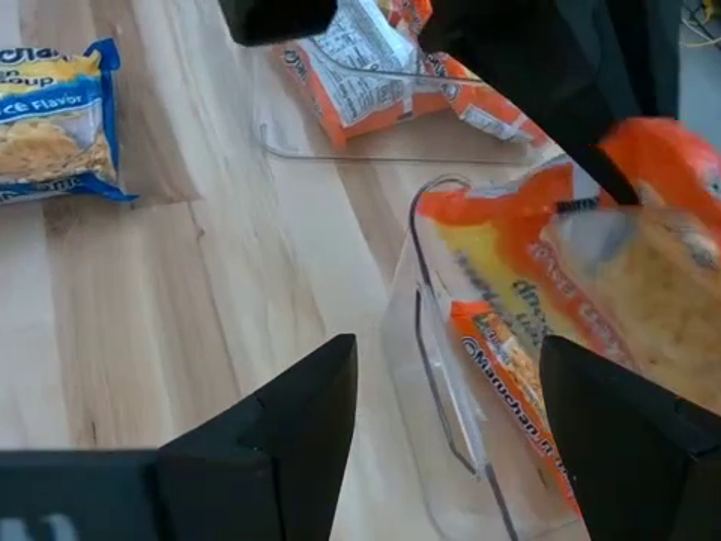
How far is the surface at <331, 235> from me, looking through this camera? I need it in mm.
329
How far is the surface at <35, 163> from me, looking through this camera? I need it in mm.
270
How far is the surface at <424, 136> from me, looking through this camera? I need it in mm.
384
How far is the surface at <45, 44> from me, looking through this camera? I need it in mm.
371
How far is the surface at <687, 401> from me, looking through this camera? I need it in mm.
68
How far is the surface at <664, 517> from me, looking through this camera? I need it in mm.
60
